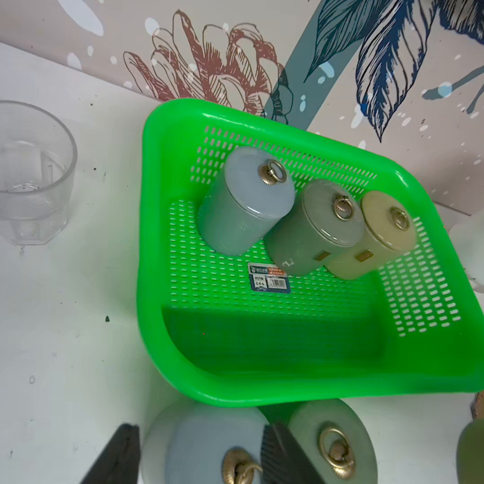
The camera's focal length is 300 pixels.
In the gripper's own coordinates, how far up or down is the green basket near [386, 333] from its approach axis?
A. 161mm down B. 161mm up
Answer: A.
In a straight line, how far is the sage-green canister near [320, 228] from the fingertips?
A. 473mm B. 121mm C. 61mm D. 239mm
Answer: D.
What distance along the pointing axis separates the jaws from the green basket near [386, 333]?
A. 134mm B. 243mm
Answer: B.
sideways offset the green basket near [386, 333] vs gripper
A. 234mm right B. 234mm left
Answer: A.
